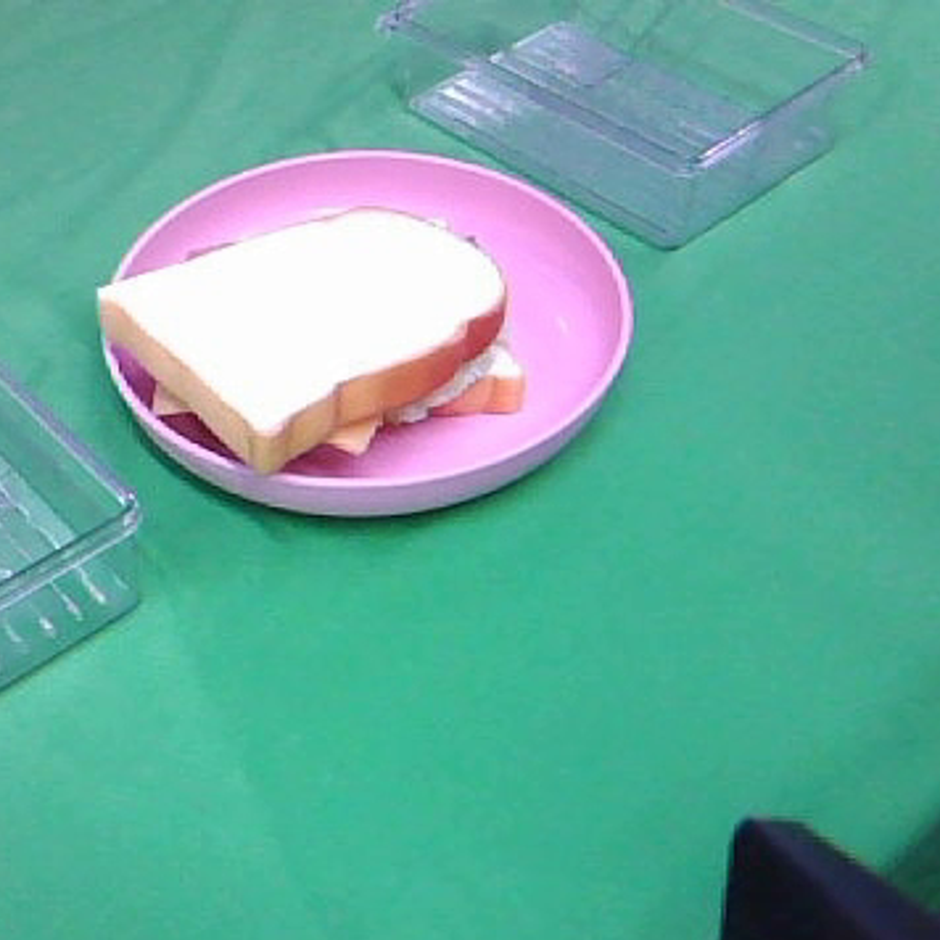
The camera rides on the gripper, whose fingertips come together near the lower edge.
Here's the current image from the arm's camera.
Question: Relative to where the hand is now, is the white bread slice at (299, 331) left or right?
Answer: left

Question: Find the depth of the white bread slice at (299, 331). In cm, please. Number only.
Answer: 48.5

